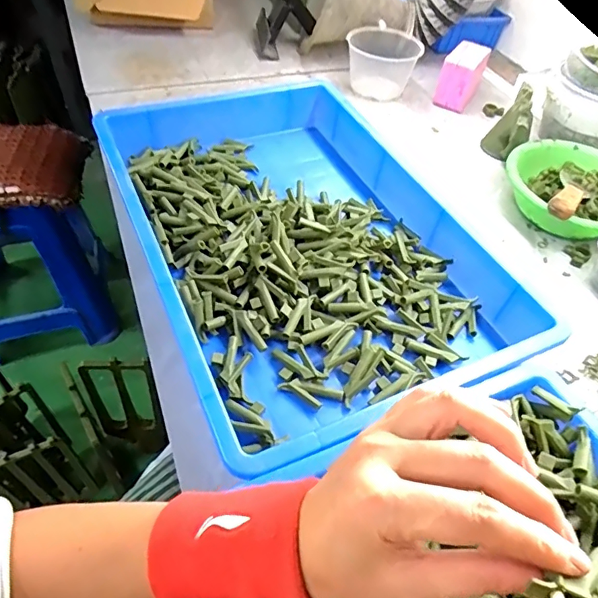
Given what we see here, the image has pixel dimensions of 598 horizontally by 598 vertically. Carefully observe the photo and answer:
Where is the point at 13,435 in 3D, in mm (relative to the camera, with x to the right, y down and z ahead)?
(-680, 324, 1143)

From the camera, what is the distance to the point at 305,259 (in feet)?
1.855

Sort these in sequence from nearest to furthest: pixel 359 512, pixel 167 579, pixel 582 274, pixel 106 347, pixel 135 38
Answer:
pixel 359 512, pixel 167 579, pixel 582 274, pixel 135 38, pixel 106 347

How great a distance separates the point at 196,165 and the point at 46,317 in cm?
80.1

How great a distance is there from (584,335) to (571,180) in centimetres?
27.6

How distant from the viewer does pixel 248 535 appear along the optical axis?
0.246 metres

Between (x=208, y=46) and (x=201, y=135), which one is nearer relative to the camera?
(x=201, y=135)

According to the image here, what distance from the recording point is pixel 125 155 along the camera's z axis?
69.3 cm

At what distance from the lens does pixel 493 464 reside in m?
0.204

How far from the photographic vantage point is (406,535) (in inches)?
7.81

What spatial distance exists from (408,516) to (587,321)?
51.2cm

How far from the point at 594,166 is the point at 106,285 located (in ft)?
4.311

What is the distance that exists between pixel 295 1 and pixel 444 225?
65.0 cm

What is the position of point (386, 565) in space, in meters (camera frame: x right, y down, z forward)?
(0.038, 0.117, 0.211)

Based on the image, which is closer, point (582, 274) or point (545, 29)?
point (582, 274)

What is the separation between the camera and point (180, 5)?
125.4cm

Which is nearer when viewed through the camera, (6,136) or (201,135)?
(201,135)

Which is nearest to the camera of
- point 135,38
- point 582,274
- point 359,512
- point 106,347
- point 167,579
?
point 359,512

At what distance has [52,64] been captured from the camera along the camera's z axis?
1.760 meters

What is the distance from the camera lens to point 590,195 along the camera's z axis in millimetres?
712

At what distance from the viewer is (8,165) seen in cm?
102.6

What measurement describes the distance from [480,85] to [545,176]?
0.940 ft

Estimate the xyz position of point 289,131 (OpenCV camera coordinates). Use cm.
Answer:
(-1.6, -28.7, 82.5)
